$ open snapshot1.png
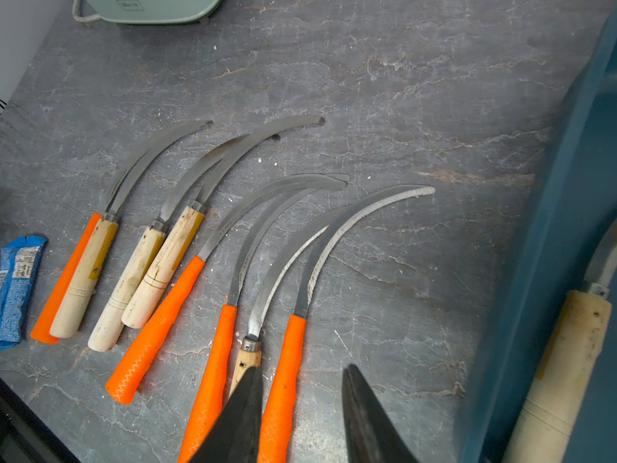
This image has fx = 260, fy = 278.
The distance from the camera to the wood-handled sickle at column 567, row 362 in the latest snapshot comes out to 17 centimetres.
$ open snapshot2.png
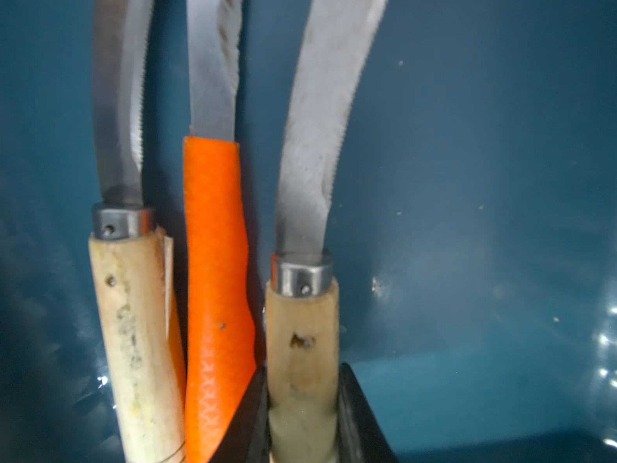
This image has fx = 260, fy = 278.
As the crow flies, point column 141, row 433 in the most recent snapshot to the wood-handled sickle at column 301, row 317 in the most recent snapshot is 7 centimetres.
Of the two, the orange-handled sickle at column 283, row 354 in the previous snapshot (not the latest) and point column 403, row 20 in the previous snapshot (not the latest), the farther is point column 403, row 20 in the previous snapshot (not the latest).
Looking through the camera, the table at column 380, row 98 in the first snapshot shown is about 27 centimetres away.
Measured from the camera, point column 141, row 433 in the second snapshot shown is 9 centimetres away.
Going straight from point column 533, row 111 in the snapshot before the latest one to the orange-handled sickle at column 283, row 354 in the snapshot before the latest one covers 30 centimetres.
